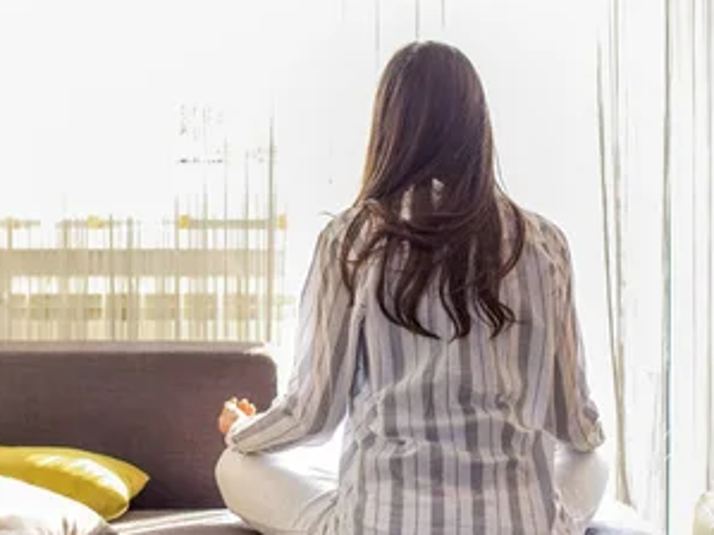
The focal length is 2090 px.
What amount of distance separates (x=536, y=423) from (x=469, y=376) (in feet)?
0.52

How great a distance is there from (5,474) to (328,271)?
2.87ft

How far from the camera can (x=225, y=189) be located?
460cm

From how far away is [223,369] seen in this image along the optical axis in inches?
166

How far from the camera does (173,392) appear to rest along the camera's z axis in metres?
4.19

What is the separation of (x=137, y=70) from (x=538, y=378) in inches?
60.2

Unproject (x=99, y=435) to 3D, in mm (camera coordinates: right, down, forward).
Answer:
(-515, 336, 4166)

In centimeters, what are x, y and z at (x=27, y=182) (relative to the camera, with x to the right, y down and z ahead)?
(-73, -19, 462)

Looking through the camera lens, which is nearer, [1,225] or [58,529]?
[58,529]

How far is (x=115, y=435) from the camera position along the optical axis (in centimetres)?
416

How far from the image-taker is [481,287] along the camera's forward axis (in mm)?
3364

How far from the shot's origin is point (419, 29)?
462 centimetres

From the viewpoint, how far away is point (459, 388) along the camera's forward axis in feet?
11.1

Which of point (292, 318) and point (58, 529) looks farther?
point (292, 318)

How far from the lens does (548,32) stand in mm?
4698

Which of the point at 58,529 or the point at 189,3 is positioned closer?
the point at 58,529

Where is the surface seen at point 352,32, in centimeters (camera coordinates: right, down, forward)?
(-1, -52, 460)

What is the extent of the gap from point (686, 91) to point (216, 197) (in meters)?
1.08

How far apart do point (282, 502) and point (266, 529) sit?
70mm

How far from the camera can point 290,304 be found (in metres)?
4.62

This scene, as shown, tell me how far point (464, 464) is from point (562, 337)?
28 centimetres
